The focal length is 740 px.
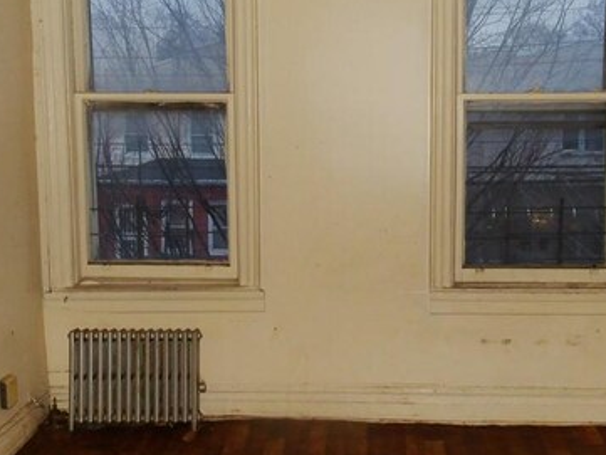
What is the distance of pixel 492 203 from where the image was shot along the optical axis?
3.27m

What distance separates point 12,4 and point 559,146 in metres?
2.38

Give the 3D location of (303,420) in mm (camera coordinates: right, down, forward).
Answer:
(4, 856, 3336)

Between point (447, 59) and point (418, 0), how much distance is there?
10.8 inches

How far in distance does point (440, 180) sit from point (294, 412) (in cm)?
122

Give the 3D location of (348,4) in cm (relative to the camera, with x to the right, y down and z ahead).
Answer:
(19, -95, 312)

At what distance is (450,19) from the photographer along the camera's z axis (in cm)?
310

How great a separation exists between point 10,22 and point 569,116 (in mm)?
2380

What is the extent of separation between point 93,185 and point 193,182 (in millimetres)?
467

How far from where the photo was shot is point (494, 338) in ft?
10.6

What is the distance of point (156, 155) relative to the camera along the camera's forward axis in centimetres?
341

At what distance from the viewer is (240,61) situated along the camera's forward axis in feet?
10.5

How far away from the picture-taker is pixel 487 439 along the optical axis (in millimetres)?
3136

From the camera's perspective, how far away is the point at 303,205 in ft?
10.6

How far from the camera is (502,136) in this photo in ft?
10.6

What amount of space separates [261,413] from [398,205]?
1.12 m

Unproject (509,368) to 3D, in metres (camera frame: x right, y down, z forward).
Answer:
(0.91, 0.62, 3.24)

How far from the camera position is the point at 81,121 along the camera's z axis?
3.38 meters
